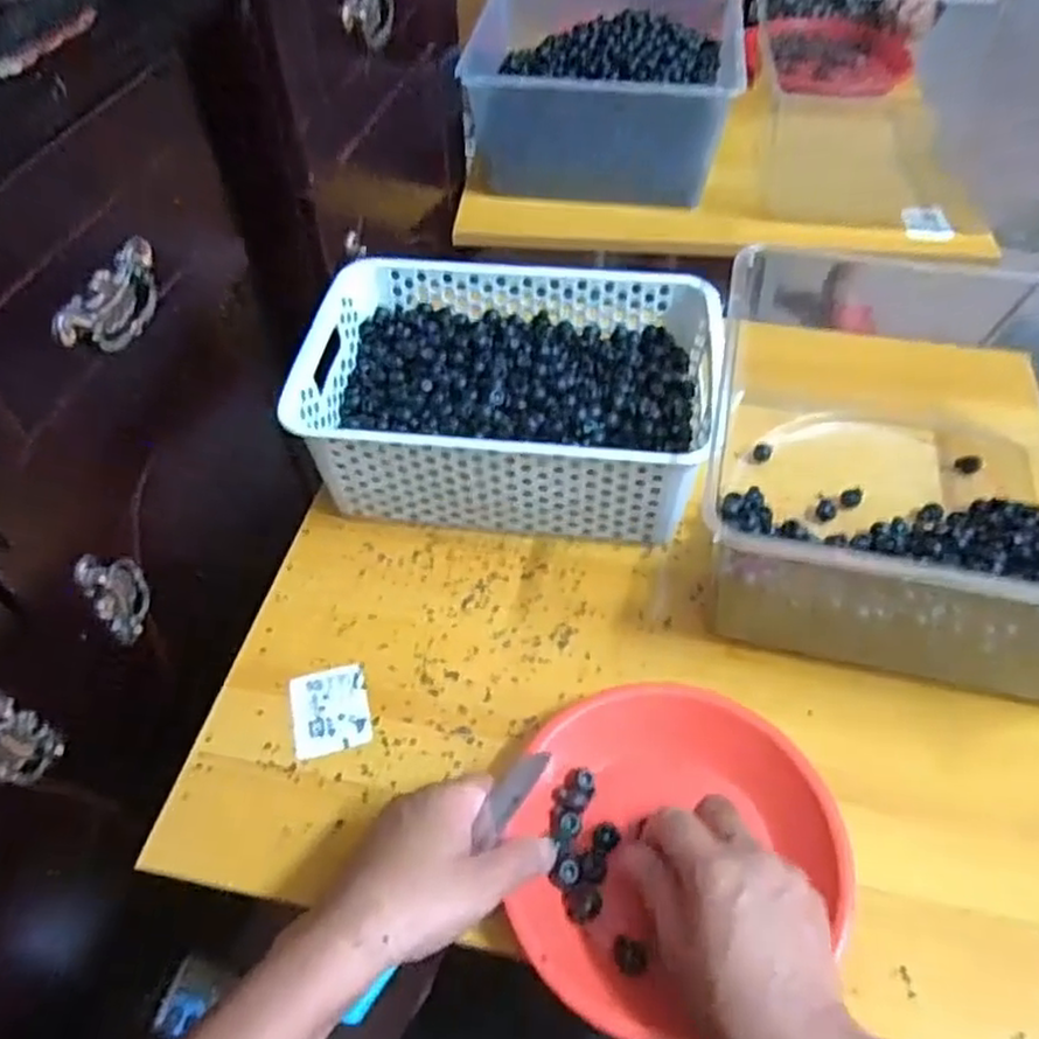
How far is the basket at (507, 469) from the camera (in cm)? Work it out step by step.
Edges: (285, 379), (715, 416)
Real size ≈ 34.5 cm
Size in pixels = √((715 − 285)² + (416 − 379)²) = 432 px
Focal length ≈ 800 px
Distance = focal length × real size ÷ size in pixels = 800 × 34.5 ÷ 432 = 63.9 cm
